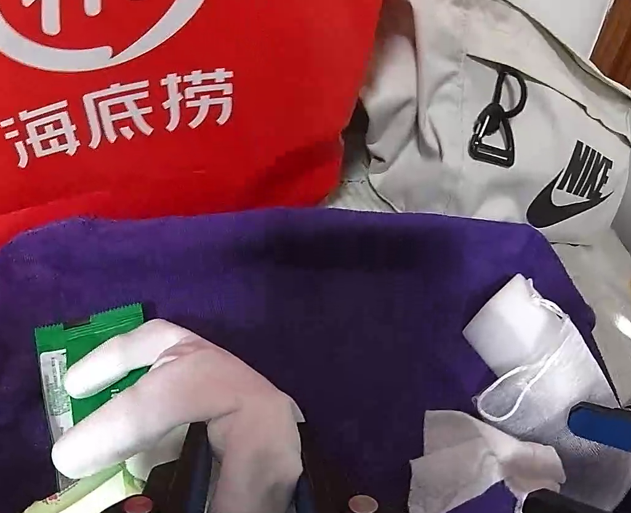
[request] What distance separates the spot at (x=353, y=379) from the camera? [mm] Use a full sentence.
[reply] Judging by eye, the spot at (x=353, y=379) is 169 millimetres from the camera.
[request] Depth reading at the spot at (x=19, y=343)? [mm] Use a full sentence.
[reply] Along the camera's viewing axis, the spot at (x=19, y=343) is 129 millimetres out.
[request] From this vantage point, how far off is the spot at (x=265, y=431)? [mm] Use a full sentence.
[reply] From the lens, the spot at (x=265, y=431) is about 91 millimetres away.
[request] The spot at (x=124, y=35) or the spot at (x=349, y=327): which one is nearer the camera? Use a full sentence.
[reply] Of the spot at (x=124, y=35) and the spot at (x=349, y=327), the shallower in depth is the spot at (x=124, y=35).
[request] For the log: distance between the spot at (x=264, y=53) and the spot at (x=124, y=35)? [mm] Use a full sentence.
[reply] A straight line from the spot at (x=264, y=53) to the spot at (x=124, y=35) would be 55 millimetres long.
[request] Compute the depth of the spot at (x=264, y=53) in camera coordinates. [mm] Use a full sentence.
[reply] The distance from the camera to the spot at (x=264, y=53) is 137 millimetres.
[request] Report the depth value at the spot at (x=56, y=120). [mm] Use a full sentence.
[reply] The estimated depth of the spot at (x=56, y=120) from the camera is 118 millimetres.
